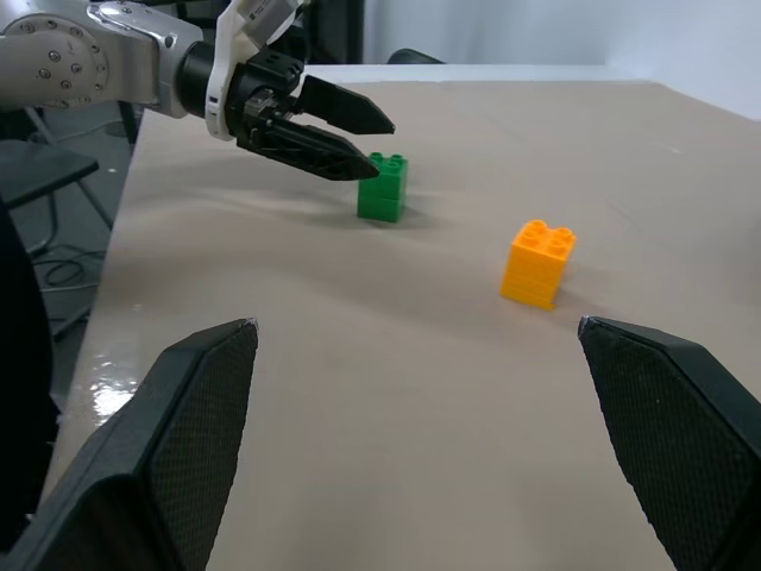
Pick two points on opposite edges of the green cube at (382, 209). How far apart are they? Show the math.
Physical size ≈ 3.2 cm
Opposite edges: (358, 204), (401, 213)
Size in pixels = √((401 − 358)² + (213 − 204)²) = 44 px
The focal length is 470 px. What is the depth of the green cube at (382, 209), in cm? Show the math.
Distance = focal length × physical size ÷ size in pixels = 470 × 3.2 ÷ 44 = 34.2 cm
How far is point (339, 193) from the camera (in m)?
0.37
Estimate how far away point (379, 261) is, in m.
0.30
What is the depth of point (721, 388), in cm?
6.7
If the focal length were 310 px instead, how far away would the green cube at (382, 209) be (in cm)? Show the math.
Distance = focal length × physical size ÷ size in pixels = 310 × 3.2 ÷ 44 = 22.5 cm
